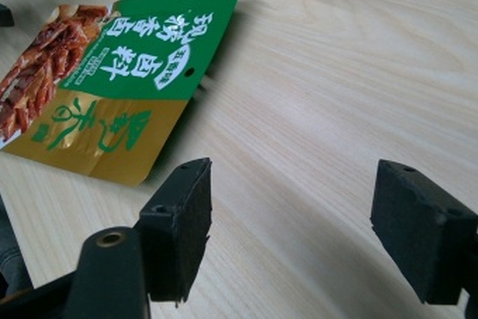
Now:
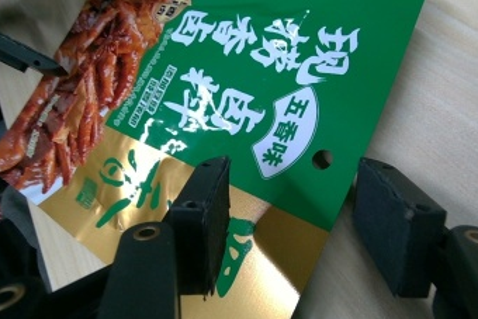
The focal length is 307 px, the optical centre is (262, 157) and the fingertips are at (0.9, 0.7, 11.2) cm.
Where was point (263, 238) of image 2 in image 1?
[155, 116]
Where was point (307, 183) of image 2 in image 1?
[180, 84]
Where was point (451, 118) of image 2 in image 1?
[261, 49]
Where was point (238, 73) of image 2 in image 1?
[148, 45]
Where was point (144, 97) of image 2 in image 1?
[86, 67]
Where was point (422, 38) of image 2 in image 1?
[249, 16]
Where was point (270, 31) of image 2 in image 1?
[168, 22]
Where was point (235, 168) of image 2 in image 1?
[143, 91]
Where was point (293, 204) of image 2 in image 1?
[172, 95]
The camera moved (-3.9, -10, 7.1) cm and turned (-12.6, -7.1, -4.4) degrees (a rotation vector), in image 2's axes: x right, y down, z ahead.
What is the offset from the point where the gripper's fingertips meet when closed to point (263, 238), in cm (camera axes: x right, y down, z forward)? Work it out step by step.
Match in image 1: (155, 116)
Lens distortion: small
Without the rotation = (155, 116) rotated by (12.6, 7.1, 4.4) degrees = (197, 40)
Shift in y = 40 - 238 = -198 px
Pixels from centre = 40 - 157 = -117 px
Depth = (focal length * move down - pixels from centre * move ahead) / shift = (307 * (-10) - (-117) * 7.1) / (-198) = (-3070 - (-830.7)) / (-198) = -2239.3 / (-198) = 11.3 cm
Right of the camera = (x - centre x) * depth / focal length = (263 - 262) * 11.3 / 307 = 0.0 cm
Down from the camera = (y - centre y) * depth / focal length = (238 - 157) * 11.3 / 307 = 3.0 cm
Offset = (right, down, depth) - fingertips = (0.0, 3.0, 11.3) - (0.9, 0.7, 11.2) = (-0.9, 2.3, 0.1) cm
Between the fingers? no
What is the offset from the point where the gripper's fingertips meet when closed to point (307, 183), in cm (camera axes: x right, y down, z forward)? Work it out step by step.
Match in image 1: (180, 84)
Lens distortion: small
Without the rotation = (180, 84) rotated by (12.6, 7.1, 4.4) degrees = (224, 5)
Shift in y = 5 - 183 = -178 px
Pixels from centre = 5 - 157 = -152 px
Depth = (focal length * move down - pixels from centre * move ahead) / shift = (307 * (-10) - (-152) * 7.1) / (-178) = (-3070 - (-1079.2)) / (-178) = -1990.8 / (-178) = 11.2 cm
Right of the camera = (x - centre x) * depth / focal length = (307 - 262) * 11.2 / 307 = 1.6 cm
Down from the camera = (y - centre y) * depth / focal length = (183 - 157) * 11.2 / 307 = 0.9 cm
Offset = (right, down, depth) - fingertips = (1.6, 0.9, 11.2) - (0.9, 0.7, 11.2) = (0.7, 0.2, 0.0) cm
Between the fingers? yes
